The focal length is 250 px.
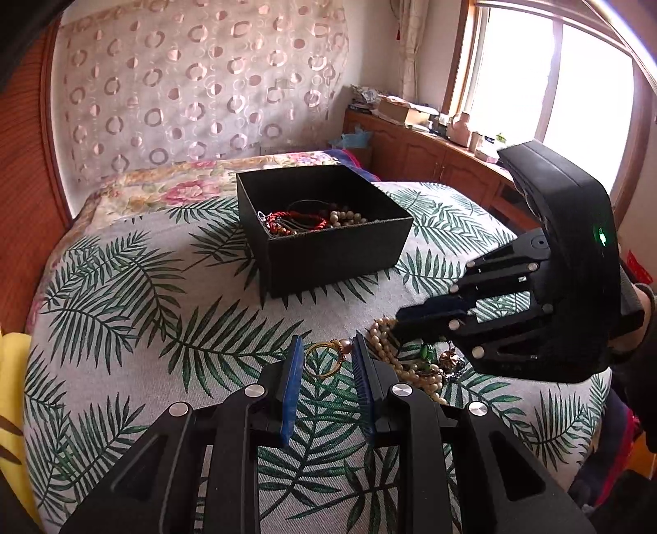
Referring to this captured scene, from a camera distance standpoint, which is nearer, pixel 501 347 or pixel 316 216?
pixel 501 347

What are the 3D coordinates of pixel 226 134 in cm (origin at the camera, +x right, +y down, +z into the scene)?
(-78.5, -113.0, 161.4)

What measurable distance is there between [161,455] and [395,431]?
2.81 inches

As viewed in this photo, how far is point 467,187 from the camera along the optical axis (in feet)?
3.94

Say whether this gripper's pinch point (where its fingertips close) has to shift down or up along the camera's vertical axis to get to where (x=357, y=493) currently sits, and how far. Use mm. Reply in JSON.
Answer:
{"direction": "down", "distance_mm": 83}

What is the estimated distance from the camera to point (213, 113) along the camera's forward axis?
4.744 feet

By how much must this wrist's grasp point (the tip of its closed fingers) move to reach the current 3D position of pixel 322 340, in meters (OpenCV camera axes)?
(-0.004, 0.008, 0.044)

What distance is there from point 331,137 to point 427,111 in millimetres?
905

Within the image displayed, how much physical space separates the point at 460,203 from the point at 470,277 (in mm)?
308

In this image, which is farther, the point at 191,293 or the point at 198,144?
the point at 198,144

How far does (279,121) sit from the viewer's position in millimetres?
1726

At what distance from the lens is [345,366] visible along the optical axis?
16.2cm

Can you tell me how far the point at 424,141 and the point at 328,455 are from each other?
168.8 centimetres

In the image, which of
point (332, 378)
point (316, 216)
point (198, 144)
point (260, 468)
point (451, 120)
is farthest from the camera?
point (198, 144)

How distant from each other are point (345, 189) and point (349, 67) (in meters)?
2.16

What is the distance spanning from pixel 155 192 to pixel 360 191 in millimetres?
1046

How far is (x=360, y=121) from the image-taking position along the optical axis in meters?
1.79

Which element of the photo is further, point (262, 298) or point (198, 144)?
point (198, 144)

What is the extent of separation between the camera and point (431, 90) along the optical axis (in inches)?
59.21

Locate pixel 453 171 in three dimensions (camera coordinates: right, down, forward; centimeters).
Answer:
(73.2, -63.2, 124.5)

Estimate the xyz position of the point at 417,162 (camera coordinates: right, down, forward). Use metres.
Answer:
(0.589, -0.771, 1.462)

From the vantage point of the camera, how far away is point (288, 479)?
10.4cm

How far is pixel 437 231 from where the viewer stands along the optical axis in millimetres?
309

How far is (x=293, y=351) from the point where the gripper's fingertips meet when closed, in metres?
0.03

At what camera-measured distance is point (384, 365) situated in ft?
0.31

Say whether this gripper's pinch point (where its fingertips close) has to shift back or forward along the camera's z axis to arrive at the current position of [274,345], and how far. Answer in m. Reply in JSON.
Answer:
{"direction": "forward", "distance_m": 0.036}

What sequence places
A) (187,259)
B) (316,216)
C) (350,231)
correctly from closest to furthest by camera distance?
(350,231) < (187,259) < (316,216)
